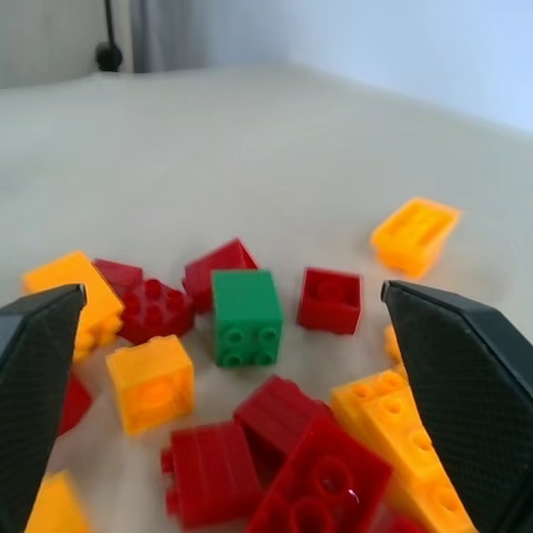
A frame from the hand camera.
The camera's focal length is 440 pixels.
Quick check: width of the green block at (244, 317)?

Probably around 3.2cm.

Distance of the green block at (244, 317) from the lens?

Somewhere near 20.4cm.

